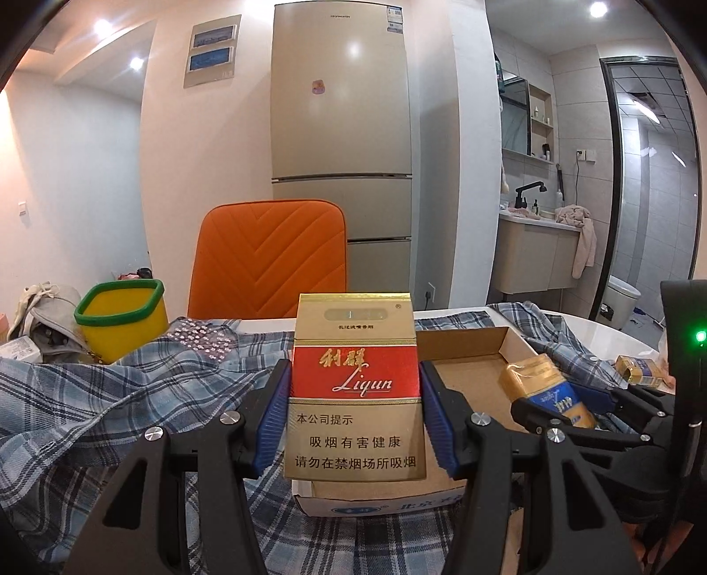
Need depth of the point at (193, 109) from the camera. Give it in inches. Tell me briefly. The camera is separated from the point at (193, 109) by 42.1 in.
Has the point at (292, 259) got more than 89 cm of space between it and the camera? no
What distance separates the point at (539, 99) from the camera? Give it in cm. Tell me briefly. Measured from the camera, the point at (539, 99) is 123.2 cm away.
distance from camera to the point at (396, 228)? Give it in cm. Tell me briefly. From where the picture was taken, the point at (396, 228) is about 101.3 cm away.
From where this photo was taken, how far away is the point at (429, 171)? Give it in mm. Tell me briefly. From the lens, the point at (429, 171) is about 1315 mm away.
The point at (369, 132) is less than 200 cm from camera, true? yes
